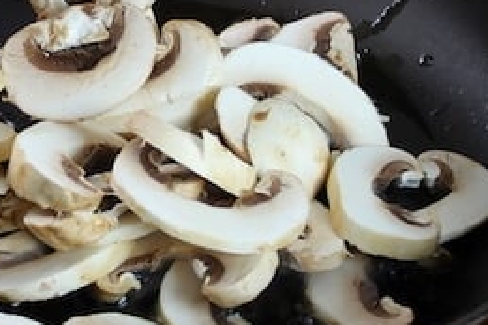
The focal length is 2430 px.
Query: What distance separates the mushroom slice at pixel (209, 216) from the camera? I need it in meters. Reply in plain English.
Result: Somewhere near 0.622 metres.
Query: What distance is there between the mushroom slice at pixel (209, 216) and the spot at pixel (278, 156)? I need it in meters. Reply in plain English.
Result: Looks like 0.039 metres.
Query: Quick check: how far is the spot at pixel (425, 312) from the spot at pixel (462, 241)? I need it in meters. Reply in plain English.
Result: Looks like 0.027 metres.
